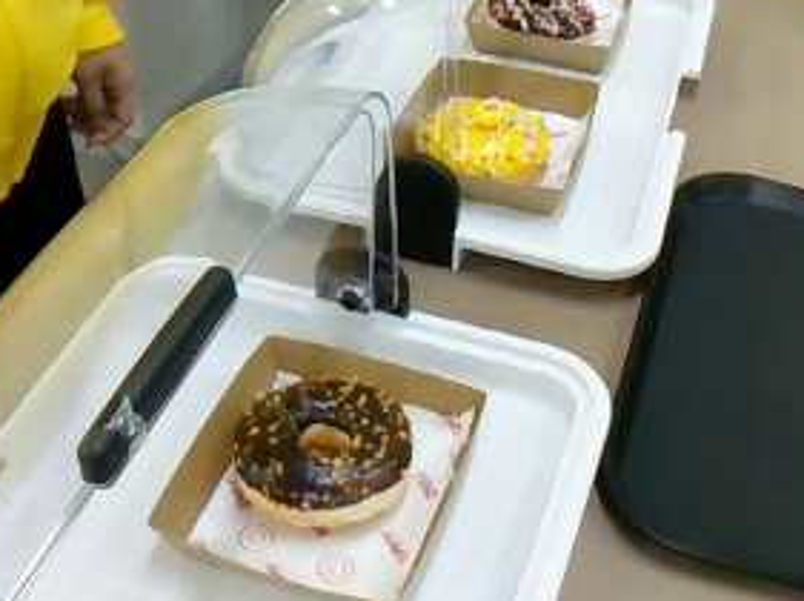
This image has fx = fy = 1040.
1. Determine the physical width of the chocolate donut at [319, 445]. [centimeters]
8.9 cm
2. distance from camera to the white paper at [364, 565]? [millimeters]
504 mm
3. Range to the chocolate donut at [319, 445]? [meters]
0.529 m
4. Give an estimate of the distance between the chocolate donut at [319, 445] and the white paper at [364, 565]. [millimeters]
67 mm
